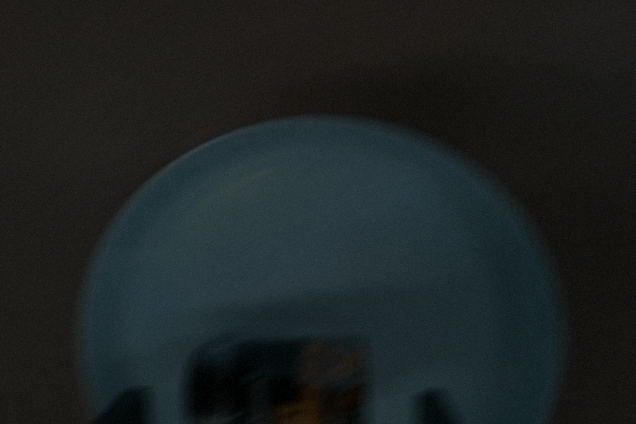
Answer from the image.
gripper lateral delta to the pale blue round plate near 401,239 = 4.5 centimetres to the right.
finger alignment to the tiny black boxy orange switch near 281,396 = 0.0 centimetres to the left / 0.8 centimetres up.
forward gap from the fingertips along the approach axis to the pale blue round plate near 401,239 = 1.8 centimetres.
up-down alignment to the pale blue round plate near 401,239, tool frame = 6.3 centimetres up.
